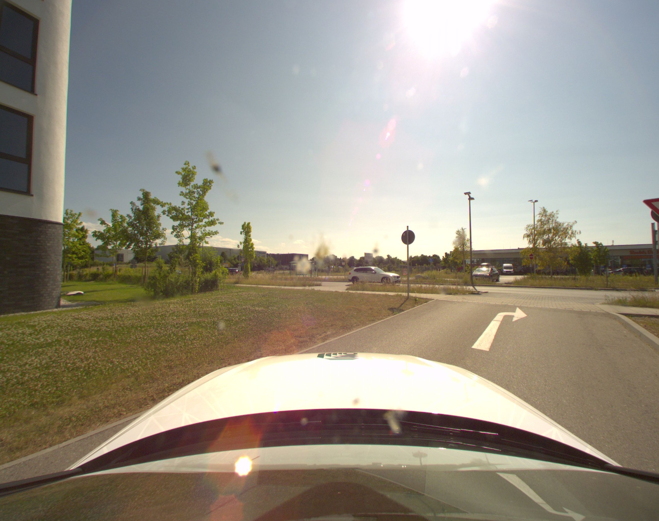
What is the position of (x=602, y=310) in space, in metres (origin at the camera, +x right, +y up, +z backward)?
(7.72, -1.46, -7.10)

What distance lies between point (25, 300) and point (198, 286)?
18.3ft

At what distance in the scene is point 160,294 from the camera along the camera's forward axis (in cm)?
1030

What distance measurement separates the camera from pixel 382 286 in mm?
15096

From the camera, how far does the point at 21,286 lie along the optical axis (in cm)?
749

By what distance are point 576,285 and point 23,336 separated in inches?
935

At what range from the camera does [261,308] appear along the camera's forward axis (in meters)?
7.39

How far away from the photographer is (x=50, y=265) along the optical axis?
8099 millimetres

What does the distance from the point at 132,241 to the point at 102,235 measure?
800 cm

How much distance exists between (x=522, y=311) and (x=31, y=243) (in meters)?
15.0

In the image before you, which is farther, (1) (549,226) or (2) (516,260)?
(2) (516,260)

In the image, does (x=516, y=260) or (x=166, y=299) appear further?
(x=516, y=260)

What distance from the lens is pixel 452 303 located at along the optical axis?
851 cm

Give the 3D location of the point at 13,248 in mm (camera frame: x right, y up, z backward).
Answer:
(-9586, 297, -7368)

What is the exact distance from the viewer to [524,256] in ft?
93.5

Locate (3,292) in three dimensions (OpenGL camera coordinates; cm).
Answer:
(-969, -96, -723)

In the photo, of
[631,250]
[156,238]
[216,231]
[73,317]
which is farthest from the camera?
[631,250]

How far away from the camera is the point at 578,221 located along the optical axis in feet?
82.8

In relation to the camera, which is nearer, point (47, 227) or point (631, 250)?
point (47, 227)

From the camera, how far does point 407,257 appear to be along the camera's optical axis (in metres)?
9.98

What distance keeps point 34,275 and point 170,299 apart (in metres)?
3.76

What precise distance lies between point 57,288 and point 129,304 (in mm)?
2137

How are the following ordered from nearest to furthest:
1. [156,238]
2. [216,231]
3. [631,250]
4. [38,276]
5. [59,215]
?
[38,276]
[59,215]
[216,231]
[156,238]
[631,250]
